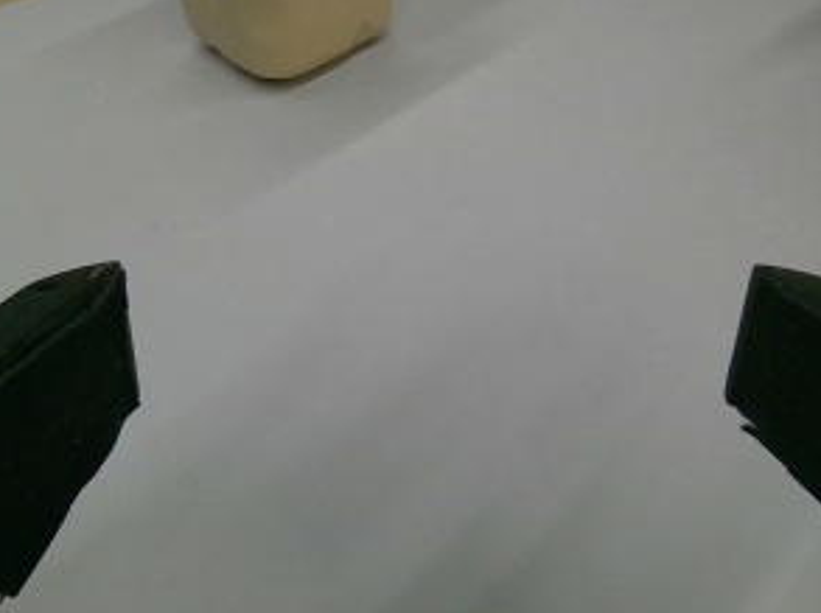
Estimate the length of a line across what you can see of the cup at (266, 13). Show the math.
Actual size ~ 9.6 cm
Endpoints: (186, 13), (390, 13)
Apparent size = 390 - 186 = 204 px
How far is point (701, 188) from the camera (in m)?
0.223
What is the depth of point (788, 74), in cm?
26.5
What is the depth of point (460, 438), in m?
0.166
